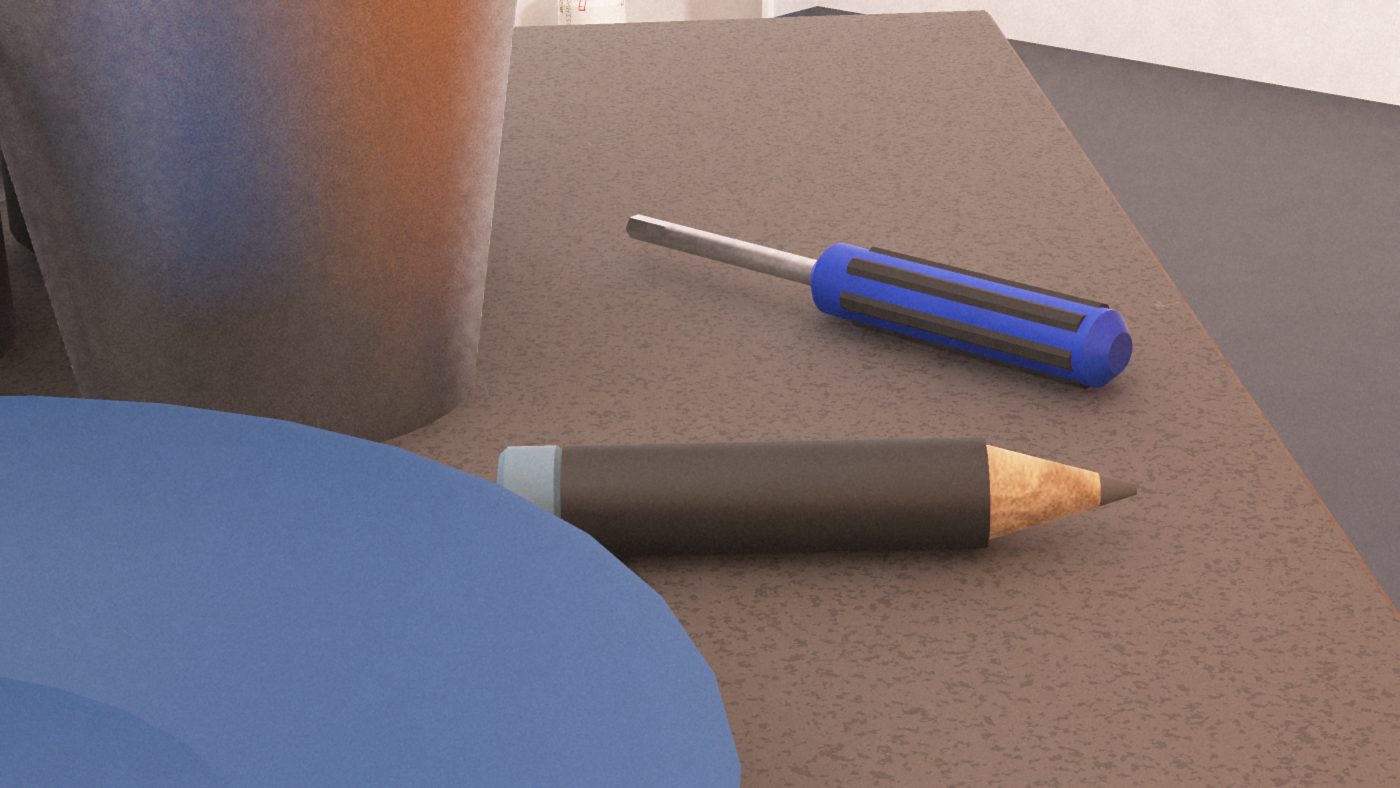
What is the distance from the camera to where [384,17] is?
0.343 m

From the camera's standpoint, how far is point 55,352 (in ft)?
1.379

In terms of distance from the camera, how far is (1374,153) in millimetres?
3320

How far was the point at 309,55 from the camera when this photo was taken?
34.0 cm

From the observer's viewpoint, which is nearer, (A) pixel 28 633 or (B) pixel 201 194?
(A) pixel 28 633

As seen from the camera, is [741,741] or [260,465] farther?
[260,465]

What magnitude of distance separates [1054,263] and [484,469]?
136 mm

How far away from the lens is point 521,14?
90.96 inches

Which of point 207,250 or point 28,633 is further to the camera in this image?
point 207,250

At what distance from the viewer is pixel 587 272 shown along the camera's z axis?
45.3cm

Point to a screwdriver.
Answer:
(934,304)

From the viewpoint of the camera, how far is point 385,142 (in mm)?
353

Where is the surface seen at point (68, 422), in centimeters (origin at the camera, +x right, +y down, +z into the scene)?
(-8.8, 0.4, 33.3)

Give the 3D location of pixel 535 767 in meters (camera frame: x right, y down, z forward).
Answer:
(-0.017, 0.039, 0.252)

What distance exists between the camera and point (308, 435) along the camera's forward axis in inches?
12.71

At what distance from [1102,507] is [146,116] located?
0.148m

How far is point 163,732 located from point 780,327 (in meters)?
0.167

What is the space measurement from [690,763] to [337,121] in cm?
14.1
